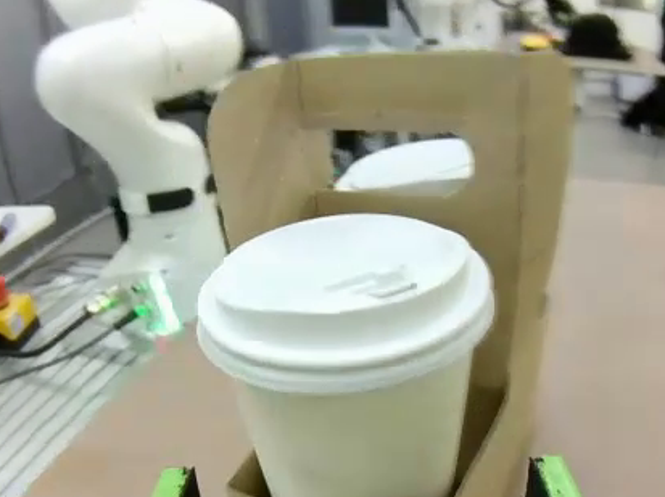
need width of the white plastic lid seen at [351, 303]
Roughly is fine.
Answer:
83mm, roughly.
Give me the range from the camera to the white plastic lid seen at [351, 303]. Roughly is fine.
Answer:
145mm or so.
